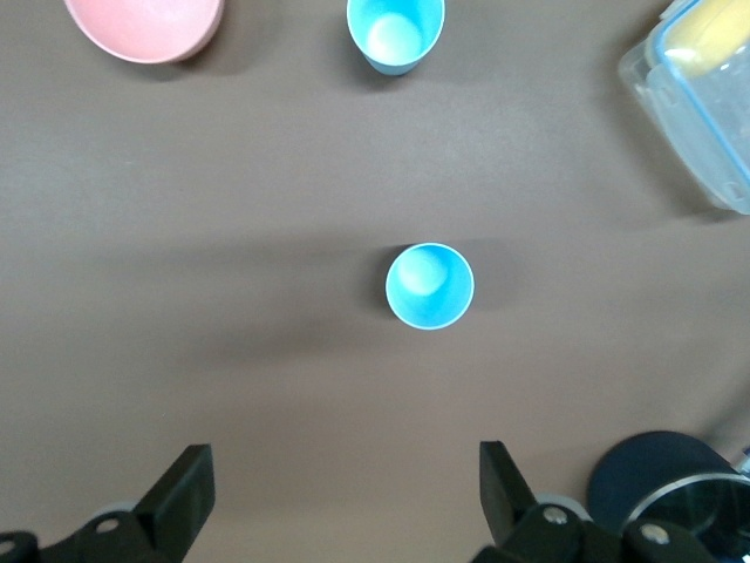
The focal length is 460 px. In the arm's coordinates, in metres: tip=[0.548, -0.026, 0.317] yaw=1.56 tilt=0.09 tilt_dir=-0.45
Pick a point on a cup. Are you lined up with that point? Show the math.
Cup: pixel (430, 278)
Where the gripper would land: (376, 280)
Gap right in the picture: about 0.055 m
Gap up in the picture: about 0.004 m
Picture right, in the arm's axes = (cos(yaw), sin(yaw)) = (cos(1.56), sin(1.56)) = (0.011, 1.000)
Picture up, in the arm's axes = (-sin(yaw), cos(yaw)) = (-1.000, 0.011)
Move = gap right * picture right + gap up * picture up = 0.055 * (0.011, 1.000) + 0.004 * (-1.000, 0.011) = (-0.003, 0.055) m
Goal = tip + move = (0.548, -0.026) + (-0.003, 0.055) = (0.545, 0.029) m
Length of the move = sqrt((-0.003)^2 + 0.055^2) = 0.055 m
Lined up (within 0.02 m)? 0.055 >= 0.02, so no
